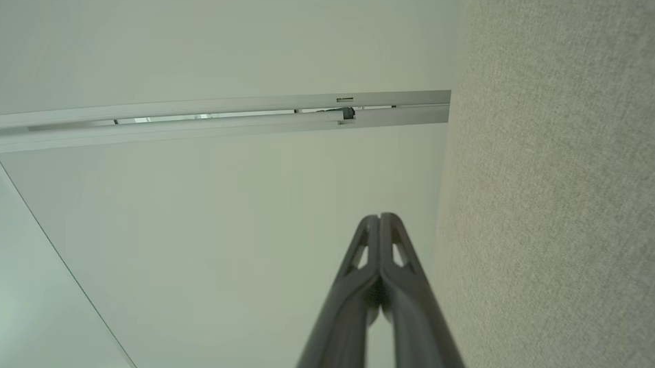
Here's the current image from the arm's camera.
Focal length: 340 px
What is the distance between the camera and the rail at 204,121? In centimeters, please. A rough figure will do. Around 71 centimeters.
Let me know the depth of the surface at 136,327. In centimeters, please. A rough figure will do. 96 centimeters.
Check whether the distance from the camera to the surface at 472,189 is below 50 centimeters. yes
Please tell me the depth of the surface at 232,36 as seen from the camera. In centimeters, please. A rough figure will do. Close to 66 centimeters.
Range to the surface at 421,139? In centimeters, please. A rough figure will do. 74 centimeters from the camera.
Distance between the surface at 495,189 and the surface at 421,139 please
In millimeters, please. Close to 502 millimeters.
